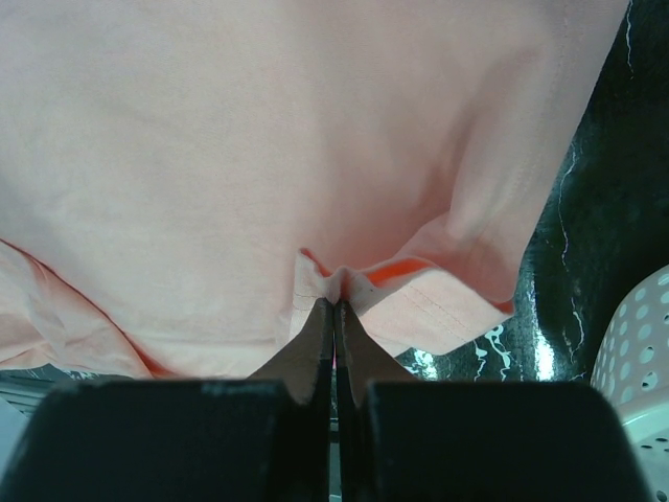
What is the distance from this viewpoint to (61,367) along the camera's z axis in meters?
0.438

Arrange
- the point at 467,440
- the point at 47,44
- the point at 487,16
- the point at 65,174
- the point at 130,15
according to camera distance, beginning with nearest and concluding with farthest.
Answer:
the point at 467,440, the point at 487,16, the point at 130,15, the point at 47,44, the point at 65,174

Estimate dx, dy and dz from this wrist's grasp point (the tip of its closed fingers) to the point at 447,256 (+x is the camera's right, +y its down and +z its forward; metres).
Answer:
(0.054, -0.019, 0.047)

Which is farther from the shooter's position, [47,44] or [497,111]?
[47,44]

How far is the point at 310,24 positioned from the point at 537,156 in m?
0.107

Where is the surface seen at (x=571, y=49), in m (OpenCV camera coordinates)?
(0.082, -0.072, 0.142)

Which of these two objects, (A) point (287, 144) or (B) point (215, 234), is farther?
(B) point (215, 234)

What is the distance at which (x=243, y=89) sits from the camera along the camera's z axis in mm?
191

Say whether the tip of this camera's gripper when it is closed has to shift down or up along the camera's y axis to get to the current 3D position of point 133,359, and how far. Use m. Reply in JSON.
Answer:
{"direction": "down", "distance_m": 0.078}

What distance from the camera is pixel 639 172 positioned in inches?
6.32

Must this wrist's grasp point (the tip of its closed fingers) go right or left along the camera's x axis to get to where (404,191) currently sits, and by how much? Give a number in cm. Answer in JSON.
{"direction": "right", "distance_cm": 3.3}

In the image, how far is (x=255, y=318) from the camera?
0.304 m

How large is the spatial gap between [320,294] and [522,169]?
0.329ft

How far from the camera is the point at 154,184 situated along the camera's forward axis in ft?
0.812

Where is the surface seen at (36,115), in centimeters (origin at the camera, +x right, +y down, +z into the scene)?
(-18.1, -8.4, 24.2)

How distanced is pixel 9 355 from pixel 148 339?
171 mm

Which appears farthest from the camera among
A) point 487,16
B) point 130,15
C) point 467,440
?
point 130,15

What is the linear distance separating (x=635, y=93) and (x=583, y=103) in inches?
0.63

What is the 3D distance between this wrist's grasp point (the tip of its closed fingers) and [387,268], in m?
0.040

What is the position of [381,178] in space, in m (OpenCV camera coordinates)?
(0.020, -0.037, 0.198)

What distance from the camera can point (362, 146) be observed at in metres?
0.191

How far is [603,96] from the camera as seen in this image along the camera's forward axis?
0.148m

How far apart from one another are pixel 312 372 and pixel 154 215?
22.2 centimetres

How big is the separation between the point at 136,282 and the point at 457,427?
0.337m

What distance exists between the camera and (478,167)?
0.570 ft

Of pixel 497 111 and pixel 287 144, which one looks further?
pixel 287 144

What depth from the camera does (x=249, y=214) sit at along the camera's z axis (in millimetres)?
239
